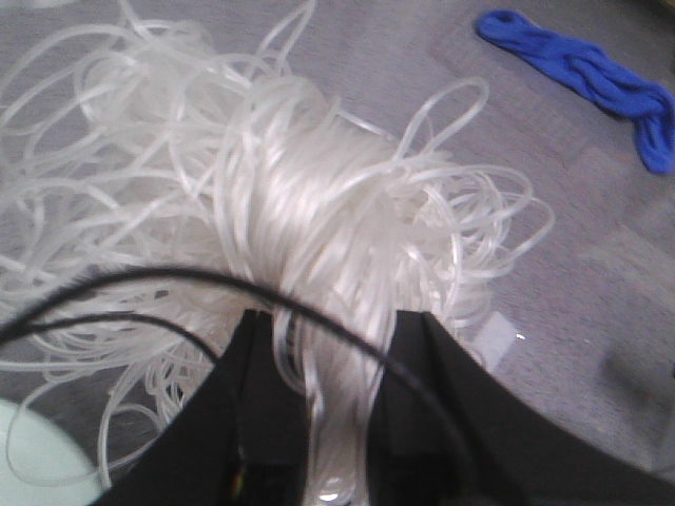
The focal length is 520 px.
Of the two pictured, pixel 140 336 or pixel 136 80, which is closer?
pixel 136 80

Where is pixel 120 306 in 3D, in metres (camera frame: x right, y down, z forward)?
(-0.066, 0.023, 0.158)

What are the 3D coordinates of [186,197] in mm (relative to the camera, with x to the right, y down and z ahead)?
(-40, -8, 137)

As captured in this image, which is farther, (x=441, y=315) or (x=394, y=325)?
(x=441, y=315)

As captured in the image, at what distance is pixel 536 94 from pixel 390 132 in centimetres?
30.2

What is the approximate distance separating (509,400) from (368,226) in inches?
1.85

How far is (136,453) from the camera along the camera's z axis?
287mm

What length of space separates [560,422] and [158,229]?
0.384m

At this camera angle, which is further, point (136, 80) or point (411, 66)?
point (411, 66)

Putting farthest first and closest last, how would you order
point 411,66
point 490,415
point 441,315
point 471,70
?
point 471,70 → point 411,66 → point 441,315 → point 490,415

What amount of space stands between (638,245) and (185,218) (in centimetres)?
61.2

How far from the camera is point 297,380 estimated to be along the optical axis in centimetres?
9.0

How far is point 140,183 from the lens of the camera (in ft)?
0.497

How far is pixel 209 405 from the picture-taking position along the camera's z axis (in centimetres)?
7.9

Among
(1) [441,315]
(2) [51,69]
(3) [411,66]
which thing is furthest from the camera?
(3) [411,66]

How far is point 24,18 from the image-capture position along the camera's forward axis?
0.461 meters

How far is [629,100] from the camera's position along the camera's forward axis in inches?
29.42

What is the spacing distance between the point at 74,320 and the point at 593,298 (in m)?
0.491

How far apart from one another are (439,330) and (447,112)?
22.25 inches

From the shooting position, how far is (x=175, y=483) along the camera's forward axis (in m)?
0.063

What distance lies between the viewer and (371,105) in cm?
58.0

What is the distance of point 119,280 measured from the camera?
14.5 cm

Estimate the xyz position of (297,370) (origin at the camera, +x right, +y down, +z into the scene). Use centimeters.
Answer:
(-0.7, 2.5, 9.3)
